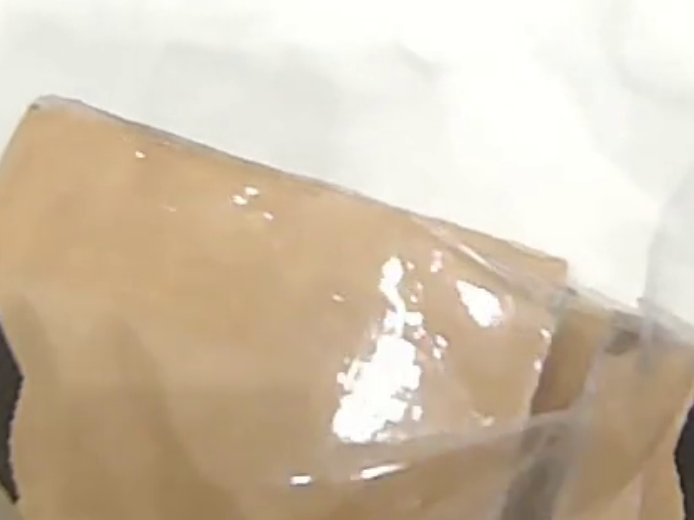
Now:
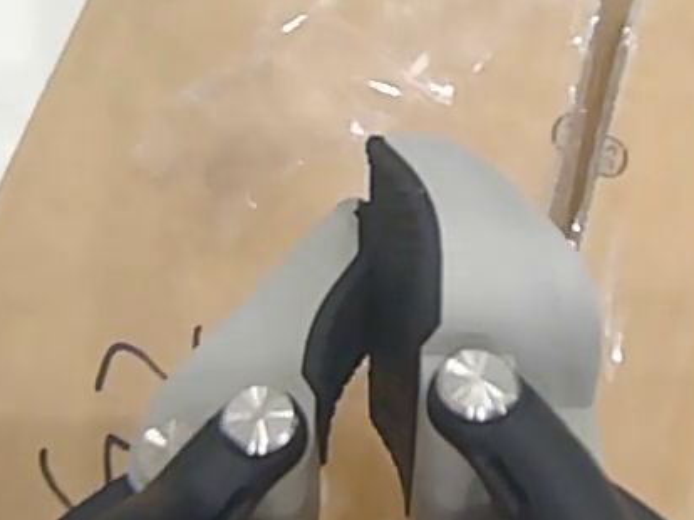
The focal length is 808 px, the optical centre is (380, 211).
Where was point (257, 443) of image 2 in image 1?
moved
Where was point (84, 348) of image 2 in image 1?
out of view
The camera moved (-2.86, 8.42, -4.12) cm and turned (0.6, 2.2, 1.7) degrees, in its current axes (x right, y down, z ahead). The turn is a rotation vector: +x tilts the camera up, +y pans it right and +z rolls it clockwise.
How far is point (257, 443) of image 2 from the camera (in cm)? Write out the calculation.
Same point in image 1: it moved, so can't triangulate
Estimated depth ≈ 8.0 cm
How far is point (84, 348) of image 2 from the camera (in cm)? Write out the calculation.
Same point in image 1: out of view, so can't triangulate
Estimated depth ≈ 16.9 cm
